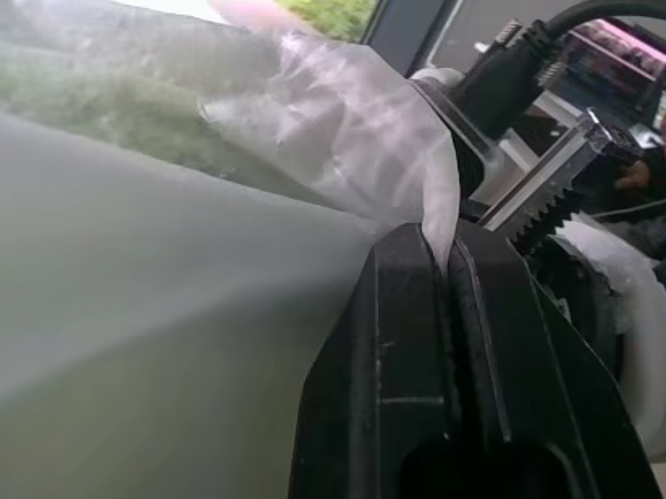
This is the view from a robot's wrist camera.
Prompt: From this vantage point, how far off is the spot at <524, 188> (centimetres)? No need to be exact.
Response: 12 cm

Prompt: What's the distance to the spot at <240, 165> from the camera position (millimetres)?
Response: 103 mm

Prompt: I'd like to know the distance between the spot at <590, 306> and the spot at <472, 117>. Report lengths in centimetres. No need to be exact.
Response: 5 cm

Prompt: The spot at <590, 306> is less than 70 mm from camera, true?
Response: no

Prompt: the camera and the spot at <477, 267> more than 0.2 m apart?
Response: no

